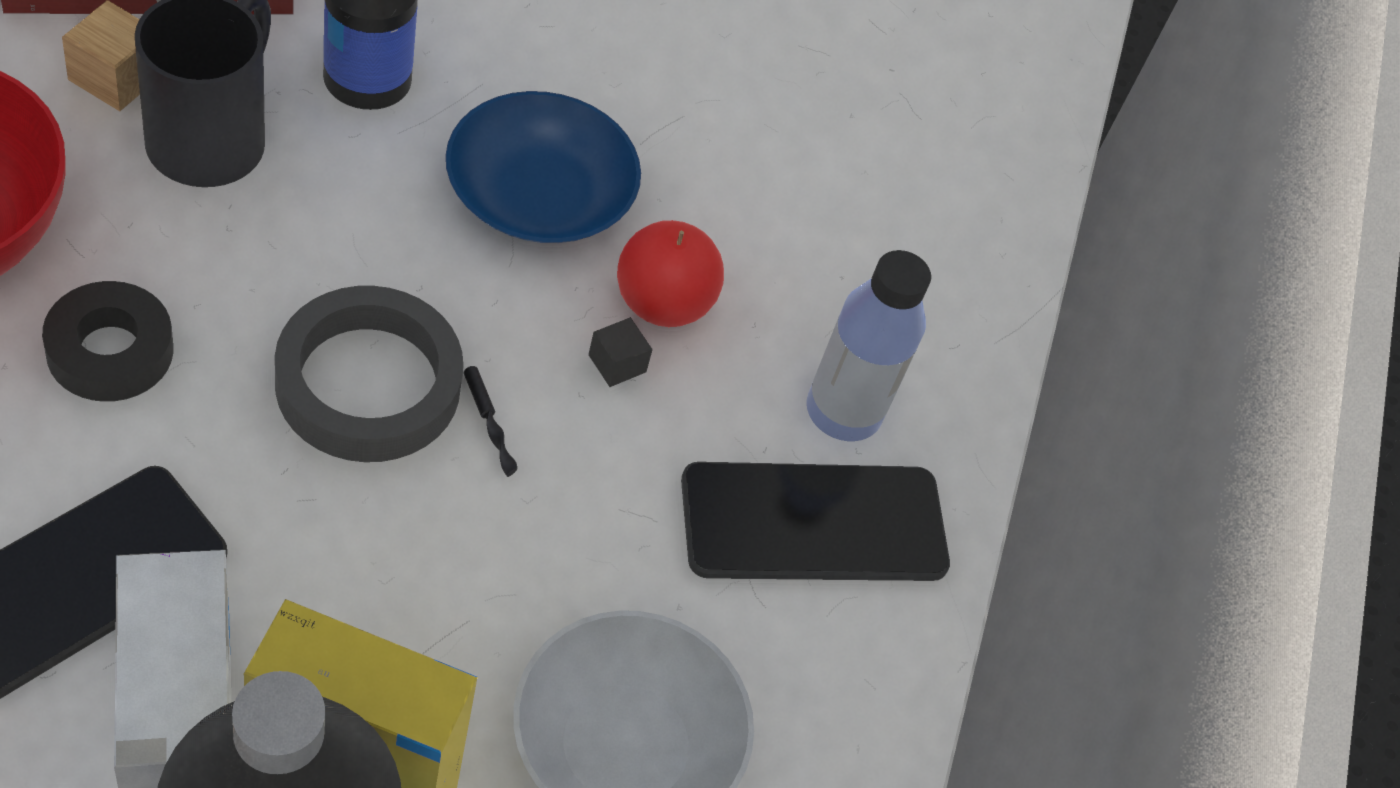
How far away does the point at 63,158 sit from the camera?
104.3 centimetres

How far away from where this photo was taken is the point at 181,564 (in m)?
0.909

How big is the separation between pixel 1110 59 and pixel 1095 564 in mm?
353

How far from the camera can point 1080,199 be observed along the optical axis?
49.19 inches

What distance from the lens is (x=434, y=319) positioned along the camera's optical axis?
3.532 ft

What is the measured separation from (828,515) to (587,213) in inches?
9.69

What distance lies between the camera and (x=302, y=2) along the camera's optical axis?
1225 mm

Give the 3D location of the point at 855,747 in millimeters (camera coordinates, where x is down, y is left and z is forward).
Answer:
(186, -82, 1001)

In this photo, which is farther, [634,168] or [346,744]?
[634,168]

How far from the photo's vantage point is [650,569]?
3.409 ft

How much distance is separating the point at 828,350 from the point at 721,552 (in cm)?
13.0

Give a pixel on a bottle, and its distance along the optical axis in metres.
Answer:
(870,348), 1.035 metres

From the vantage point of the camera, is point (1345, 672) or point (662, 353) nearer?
point (1345, 672)

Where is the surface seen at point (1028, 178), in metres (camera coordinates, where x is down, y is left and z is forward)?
(-0.142, -0.216, 1.252)

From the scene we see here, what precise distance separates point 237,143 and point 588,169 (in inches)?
8.41

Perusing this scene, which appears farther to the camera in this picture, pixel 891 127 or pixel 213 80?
pixel 891 127

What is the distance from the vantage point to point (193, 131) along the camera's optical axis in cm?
108.8

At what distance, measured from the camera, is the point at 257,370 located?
1.065 metres
